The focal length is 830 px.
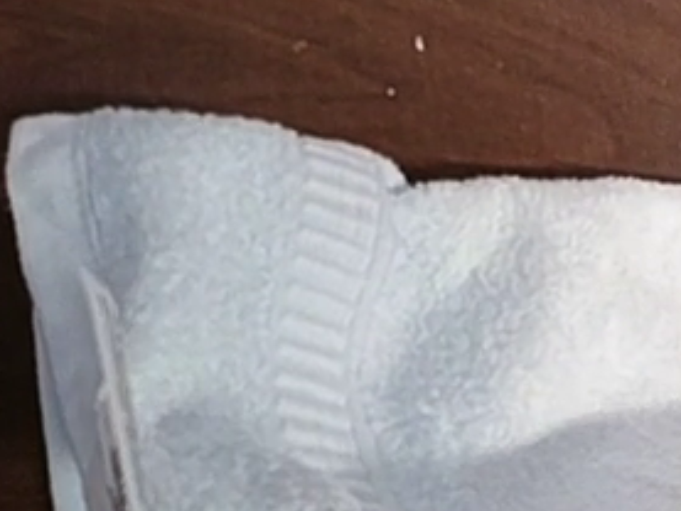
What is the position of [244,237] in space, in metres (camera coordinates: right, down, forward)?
(-0.019, -0.004, 0.166)

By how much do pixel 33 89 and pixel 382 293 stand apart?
0.095 m

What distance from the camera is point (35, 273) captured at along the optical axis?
0.489 ft

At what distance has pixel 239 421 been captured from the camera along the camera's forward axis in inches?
6.38

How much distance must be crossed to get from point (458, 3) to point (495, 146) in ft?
0.162

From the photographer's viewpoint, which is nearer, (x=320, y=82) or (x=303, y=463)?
(x=303, y=463)

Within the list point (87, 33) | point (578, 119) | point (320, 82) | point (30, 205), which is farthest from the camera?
point (578, 119)

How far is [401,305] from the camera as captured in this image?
190 mm

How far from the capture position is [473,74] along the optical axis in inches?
9.66

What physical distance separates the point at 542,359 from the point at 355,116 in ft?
0.267

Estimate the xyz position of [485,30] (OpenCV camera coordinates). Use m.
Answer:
(0.045, -0.072, 0.254)

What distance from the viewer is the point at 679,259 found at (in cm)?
24.5

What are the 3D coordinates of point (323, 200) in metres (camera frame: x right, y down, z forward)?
(-0.004, -0.012, 0.178)

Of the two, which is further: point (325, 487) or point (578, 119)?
point (578, 119)

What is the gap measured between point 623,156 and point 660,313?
0.059 metres

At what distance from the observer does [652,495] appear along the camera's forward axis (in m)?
0.213

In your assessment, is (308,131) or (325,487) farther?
(308,131)

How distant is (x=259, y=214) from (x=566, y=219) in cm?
9.4

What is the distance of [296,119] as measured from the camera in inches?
8.42

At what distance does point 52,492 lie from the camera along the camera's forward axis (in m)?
0.160

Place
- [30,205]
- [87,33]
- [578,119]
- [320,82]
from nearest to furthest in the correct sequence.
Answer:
[30,205] < [87,33] < [320,82] < [578,119]

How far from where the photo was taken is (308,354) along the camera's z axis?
0.174 metres

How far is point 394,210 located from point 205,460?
7.3 centimetres
